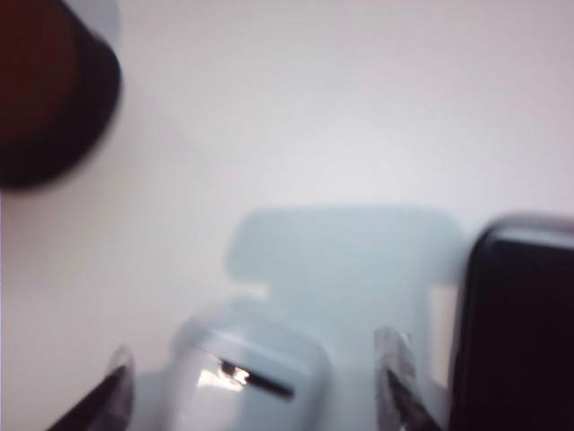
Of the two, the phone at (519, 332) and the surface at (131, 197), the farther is the surface at (131, 197).
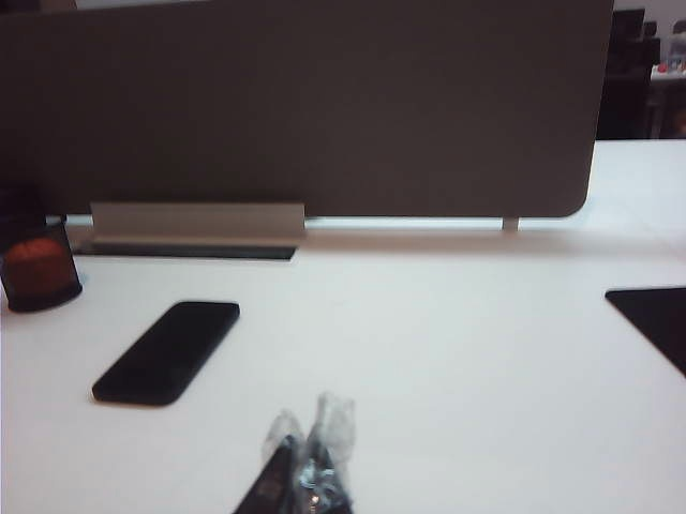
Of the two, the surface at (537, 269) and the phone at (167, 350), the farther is the surface at (537, 269).
